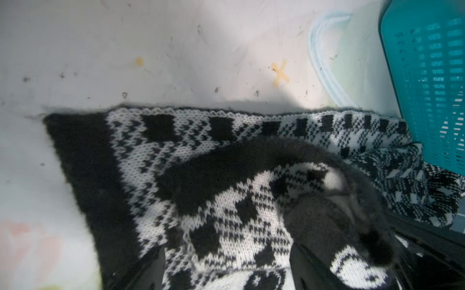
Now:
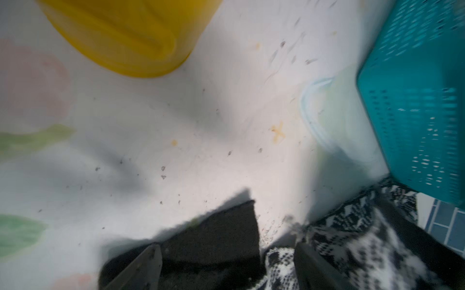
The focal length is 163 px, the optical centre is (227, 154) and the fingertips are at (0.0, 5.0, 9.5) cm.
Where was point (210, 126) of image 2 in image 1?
[189, 49]
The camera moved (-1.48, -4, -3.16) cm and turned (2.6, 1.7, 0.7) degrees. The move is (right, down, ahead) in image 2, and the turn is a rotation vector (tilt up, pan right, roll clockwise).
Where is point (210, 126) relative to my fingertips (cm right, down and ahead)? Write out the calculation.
Match in image 1: (189, 49)
Lens distortion: small
Corrected for the turn = (189, 49) rotated by (-2.6, -1.7, -0.7) degrees = (184, 59)
Shift in y = 59 − 126 = -67 px
Pixels from centre = 59 − 154 = -95 px
Depth = (focal length × move down − pixels from centre × move ahead) ÷ shift = (163 × (-4) − (-95) × (-3.16)) ÷ (-67) = (-652 − 300.2) ÷ (-67) = -952.2 ÷ (-67) = 14.2 cm
Right of the camera = (x − centre x) × depth ÷ focal length = (210 − 227) × 14.2 ÷ 163 = -1.5 cm
Down from the camera = (y − centre y) × depth ÷ focal length = (126 − 154) × 14.2 ÷ 163 = -2.4 cm
From the fingertips = (right, down, depth) − fingertips = (-1.5, -2.4, 14.2) − (0.0, 5.0, 9.5) = (-1.5, -7.4, 4.7) cm
Between the fingers? no
